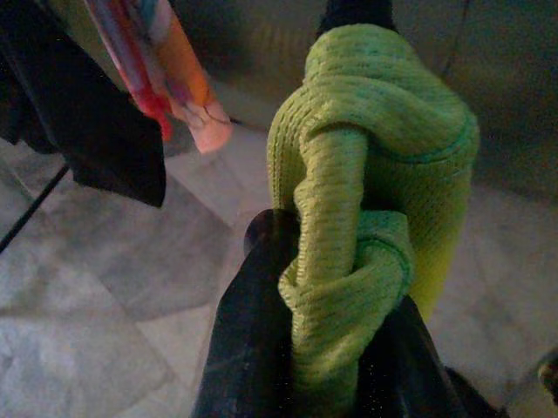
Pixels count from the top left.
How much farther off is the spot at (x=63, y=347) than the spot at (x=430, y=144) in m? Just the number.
0.660

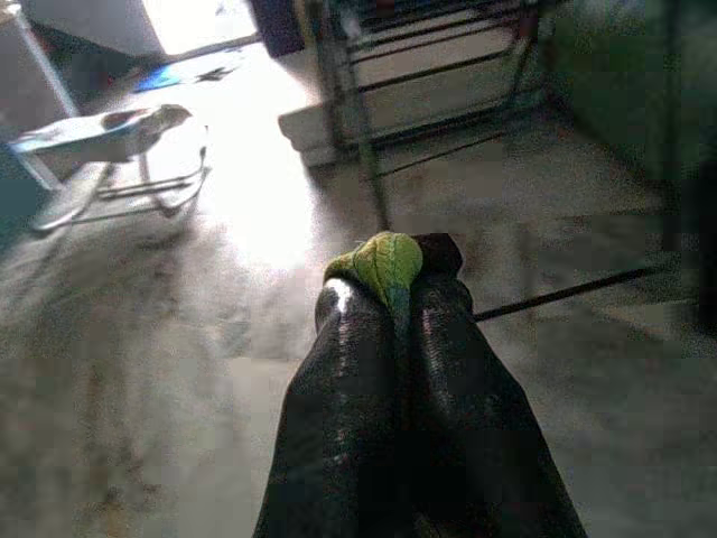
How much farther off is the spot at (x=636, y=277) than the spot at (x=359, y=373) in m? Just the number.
0.813

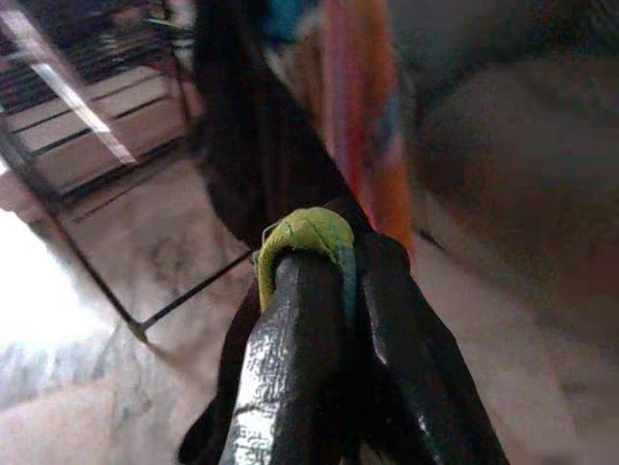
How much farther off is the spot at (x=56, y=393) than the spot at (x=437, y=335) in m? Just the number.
0.788

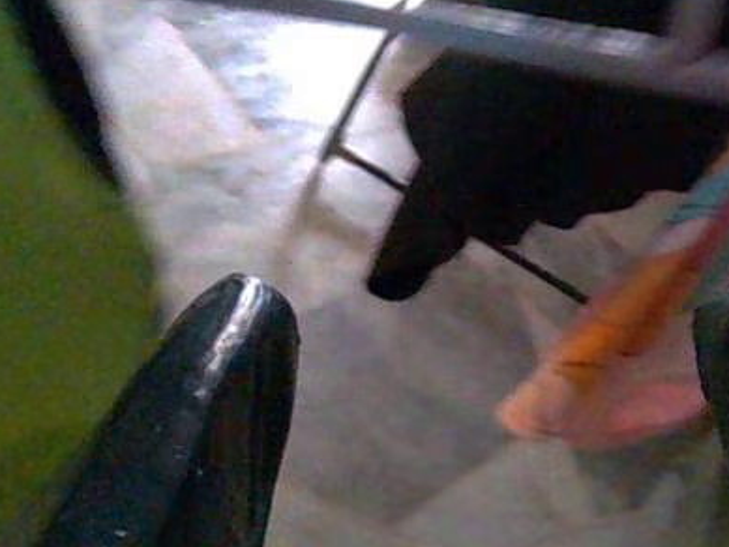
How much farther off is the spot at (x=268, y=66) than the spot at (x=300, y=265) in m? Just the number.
0.269

